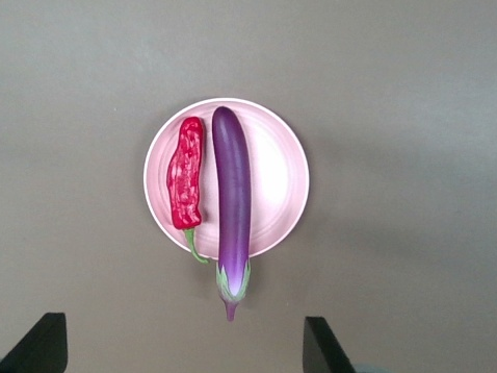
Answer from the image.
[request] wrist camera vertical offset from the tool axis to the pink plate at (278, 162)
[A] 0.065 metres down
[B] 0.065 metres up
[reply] B
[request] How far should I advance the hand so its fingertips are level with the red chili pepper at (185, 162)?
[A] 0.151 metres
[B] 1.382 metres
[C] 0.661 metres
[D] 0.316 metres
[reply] D
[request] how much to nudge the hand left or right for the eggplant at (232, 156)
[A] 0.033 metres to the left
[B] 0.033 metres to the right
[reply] B
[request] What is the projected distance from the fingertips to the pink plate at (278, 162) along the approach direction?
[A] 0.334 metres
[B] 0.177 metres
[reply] A
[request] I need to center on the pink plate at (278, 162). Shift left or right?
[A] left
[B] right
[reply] B
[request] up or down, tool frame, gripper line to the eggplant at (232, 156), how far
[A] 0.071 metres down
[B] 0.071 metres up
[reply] B
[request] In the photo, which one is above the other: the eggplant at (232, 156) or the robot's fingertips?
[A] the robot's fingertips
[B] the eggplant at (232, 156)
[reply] B
